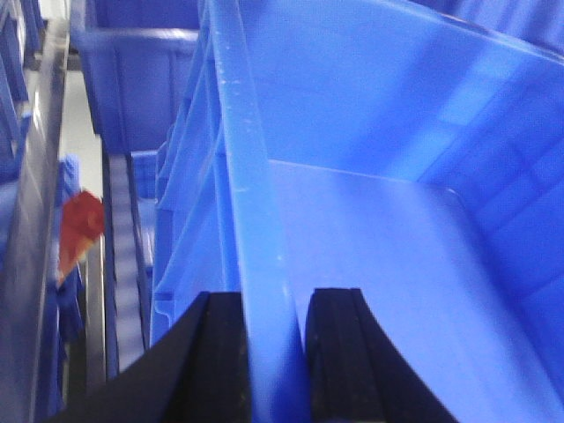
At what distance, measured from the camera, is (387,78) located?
31.6 centimetres

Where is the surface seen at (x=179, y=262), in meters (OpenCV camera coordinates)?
(-0.062, 0.047, 0.290)

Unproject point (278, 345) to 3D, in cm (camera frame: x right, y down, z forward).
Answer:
(0.1, 3.6, 10.3)

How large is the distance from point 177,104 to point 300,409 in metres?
0.491

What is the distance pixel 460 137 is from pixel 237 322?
349 millimetres

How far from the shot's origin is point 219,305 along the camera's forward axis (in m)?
0.106

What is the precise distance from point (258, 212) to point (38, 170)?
0.466m

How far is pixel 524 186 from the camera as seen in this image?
375mm

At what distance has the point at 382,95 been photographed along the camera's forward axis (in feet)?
1.082

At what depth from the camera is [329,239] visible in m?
0.345

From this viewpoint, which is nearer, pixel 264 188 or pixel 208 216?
pixel 264 188

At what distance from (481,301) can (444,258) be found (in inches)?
1.77

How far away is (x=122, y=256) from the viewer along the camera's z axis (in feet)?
1.660

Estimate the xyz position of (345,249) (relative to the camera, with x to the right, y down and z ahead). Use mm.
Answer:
(59, 46, 346)

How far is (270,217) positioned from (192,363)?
0.045m

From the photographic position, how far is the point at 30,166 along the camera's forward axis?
1.636 feet

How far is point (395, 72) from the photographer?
1.022ft

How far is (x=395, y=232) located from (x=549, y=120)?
15.1 centimetres

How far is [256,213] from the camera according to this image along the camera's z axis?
0.381 feet

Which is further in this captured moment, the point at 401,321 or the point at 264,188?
the point at 401,321

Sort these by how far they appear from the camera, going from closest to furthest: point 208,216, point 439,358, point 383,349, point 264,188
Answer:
point 383,349 → point 264,188 → point 208,216 → point 439,358

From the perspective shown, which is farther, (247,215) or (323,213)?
(323,213)

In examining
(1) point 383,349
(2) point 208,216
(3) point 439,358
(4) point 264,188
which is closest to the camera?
(1) point 383,349
